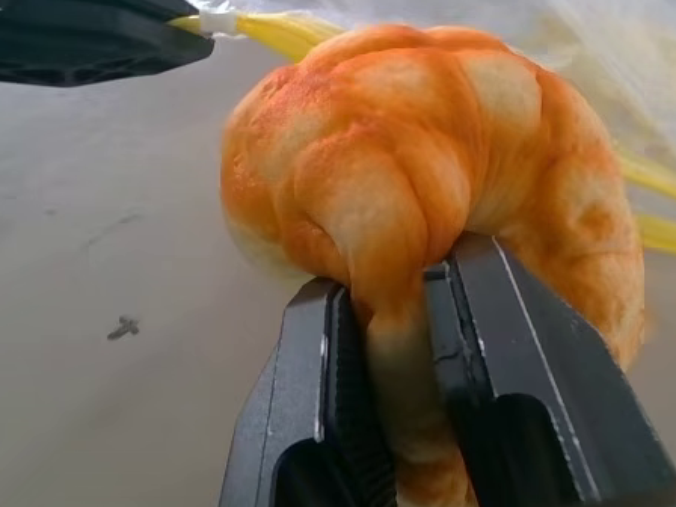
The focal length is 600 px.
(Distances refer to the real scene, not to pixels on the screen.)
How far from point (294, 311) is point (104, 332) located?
0.246 feet

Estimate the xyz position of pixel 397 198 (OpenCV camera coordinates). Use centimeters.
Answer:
(0.8, -0.7, 7.7)

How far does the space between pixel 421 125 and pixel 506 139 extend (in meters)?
0.016

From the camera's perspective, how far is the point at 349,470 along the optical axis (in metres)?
0.066

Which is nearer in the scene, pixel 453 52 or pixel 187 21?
pixel 453 52

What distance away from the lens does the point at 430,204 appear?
0.259 ft

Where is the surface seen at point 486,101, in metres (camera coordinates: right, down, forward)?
(0.023, -0.023, 0.089)

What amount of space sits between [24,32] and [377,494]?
0.370ft

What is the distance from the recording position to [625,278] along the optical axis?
0.316 ft

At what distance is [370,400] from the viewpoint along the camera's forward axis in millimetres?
77

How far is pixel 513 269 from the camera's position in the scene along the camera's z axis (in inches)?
2.92

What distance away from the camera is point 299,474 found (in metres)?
0.064

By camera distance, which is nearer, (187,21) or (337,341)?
(337,341)

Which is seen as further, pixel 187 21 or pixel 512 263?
pixel 187 21

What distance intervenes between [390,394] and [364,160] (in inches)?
1.20

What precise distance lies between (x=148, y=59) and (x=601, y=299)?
4.34 inches

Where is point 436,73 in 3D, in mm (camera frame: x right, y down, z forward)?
(15, -27, 86)

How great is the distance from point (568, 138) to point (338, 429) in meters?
0.060

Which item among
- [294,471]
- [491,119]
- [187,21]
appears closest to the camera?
[294,471]

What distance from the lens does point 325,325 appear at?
75mm

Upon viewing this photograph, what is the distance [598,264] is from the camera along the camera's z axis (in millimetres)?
94

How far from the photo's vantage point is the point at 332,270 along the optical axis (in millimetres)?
83

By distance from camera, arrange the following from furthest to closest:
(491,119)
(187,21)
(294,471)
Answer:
(187,21), (491,119), (294,471)
